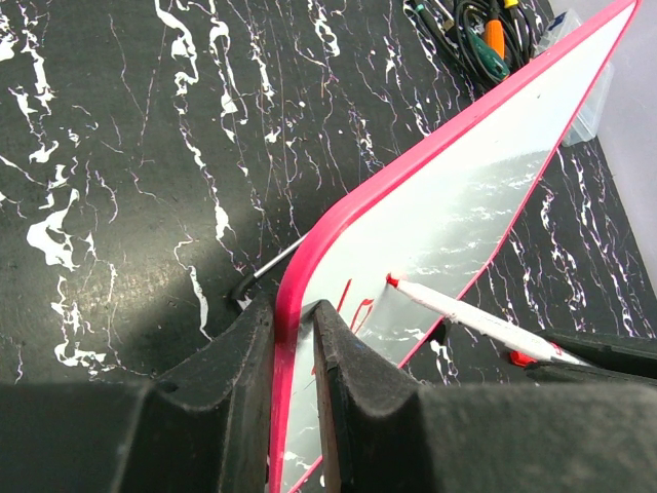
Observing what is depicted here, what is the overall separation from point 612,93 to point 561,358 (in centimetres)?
77.2

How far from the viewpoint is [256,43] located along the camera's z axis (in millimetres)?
423

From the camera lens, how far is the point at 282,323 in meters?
0.130

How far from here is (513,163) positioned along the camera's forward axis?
0.927ft

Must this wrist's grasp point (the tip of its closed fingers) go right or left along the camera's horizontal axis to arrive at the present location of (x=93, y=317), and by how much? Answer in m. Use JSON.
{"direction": "left", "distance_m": 0.149}

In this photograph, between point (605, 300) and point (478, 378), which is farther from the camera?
point (605, 300)

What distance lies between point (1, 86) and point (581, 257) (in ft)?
2.354

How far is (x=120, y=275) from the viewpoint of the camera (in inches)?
12.13

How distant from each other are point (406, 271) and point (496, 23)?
1.857 ft

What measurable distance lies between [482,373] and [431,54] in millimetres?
394

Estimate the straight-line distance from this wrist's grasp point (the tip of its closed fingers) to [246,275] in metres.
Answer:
0.221

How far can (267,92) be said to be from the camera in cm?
41.7

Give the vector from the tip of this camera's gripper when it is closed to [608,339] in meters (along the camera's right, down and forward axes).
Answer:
(0.136, 0.022, 0.055)

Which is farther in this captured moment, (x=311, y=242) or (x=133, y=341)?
(x=133, y=341)

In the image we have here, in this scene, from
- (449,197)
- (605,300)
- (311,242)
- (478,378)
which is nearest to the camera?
(311,242)

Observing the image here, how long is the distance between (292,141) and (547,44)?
49.8 cm

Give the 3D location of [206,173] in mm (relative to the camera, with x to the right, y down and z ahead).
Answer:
(-101, -61, 364)

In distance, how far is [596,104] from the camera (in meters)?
0.713

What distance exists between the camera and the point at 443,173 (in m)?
0.175

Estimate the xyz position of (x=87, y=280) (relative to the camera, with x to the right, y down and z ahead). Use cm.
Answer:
(-16.6, 2.4, 29.5)

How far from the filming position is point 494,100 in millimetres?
181

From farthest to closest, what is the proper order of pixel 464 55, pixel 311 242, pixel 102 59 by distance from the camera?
pixel 464 55 → pixel 102 59 → pixel 311 242

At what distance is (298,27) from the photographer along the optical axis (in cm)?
45.9

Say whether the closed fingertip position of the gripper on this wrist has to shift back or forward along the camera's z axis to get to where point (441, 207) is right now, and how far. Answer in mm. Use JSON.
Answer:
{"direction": "forward", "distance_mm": 56}

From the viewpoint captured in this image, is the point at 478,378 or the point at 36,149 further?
the point at 478,378

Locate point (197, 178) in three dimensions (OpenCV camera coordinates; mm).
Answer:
(-108, -56, 359)

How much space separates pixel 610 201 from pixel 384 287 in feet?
2.354
